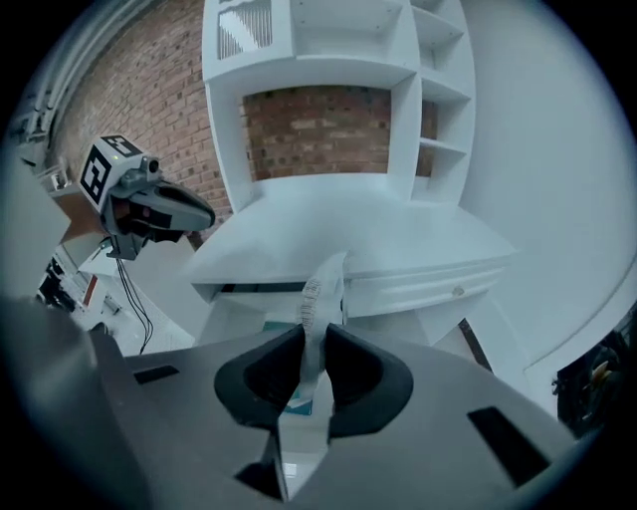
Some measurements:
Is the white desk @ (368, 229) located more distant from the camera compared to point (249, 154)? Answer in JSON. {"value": false}
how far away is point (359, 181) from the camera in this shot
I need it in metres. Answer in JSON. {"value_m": 0.711}
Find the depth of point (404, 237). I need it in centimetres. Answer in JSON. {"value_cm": 35.7}
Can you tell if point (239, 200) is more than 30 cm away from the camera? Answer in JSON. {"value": true}
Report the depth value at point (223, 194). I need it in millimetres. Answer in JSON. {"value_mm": 805}
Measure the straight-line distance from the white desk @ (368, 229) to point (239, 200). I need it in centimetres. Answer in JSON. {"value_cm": 53.5}
